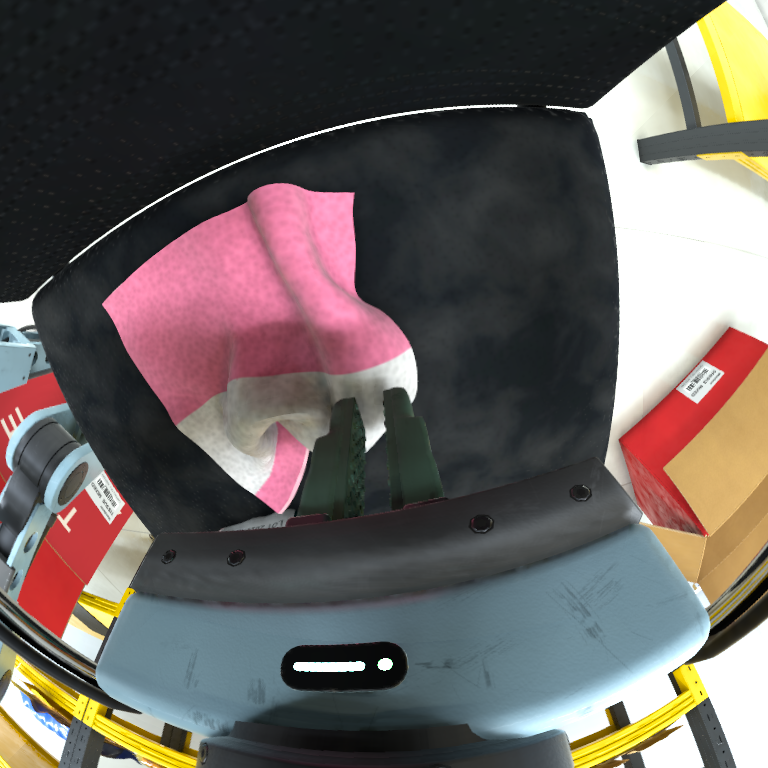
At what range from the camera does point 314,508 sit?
86 mm

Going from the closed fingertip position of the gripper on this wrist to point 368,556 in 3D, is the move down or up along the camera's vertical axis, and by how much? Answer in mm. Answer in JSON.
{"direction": "down", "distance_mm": 19}

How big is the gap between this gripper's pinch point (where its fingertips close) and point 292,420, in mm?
50

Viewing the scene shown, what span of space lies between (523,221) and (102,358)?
292 mm

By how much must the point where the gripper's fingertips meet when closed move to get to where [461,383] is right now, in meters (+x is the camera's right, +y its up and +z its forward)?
(0.052, 0.013, 0.044)

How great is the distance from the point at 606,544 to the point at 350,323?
12.9 cm

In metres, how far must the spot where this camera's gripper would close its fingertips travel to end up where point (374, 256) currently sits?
0.080

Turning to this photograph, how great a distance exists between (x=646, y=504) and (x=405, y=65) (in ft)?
4.126

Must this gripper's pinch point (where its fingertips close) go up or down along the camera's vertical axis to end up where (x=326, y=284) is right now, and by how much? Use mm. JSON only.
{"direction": "up", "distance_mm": 57}

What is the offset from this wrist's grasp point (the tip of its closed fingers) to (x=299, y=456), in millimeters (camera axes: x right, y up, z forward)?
(-50, -34, 53)

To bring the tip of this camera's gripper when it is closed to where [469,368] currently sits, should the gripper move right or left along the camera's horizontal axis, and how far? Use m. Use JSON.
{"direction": "right", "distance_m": 0.056}

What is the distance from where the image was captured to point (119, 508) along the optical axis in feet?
2.492

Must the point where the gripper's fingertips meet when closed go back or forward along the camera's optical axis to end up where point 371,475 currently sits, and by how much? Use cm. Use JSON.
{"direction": "forward", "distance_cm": 7.1}

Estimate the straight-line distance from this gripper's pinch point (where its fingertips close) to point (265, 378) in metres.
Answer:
0.062

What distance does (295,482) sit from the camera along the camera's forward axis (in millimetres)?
207

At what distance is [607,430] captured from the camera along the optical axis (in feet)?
0.719

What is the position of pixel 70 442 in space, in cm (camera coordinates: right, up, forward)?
(-36.4, -6.8, 25.6)

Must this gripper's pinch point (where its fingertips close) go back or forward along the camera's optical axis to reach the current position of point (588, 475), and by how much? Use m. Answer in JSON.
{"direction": "back", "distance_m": 0.095}

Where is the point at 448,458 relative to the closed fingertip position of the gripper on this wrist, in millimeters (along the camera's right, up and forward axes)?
(49, -38, 67)

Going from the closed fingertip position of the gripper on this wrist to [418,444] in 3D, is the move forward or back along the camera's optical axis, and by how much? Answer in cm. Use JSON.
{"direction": "back", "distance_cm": 4.8}
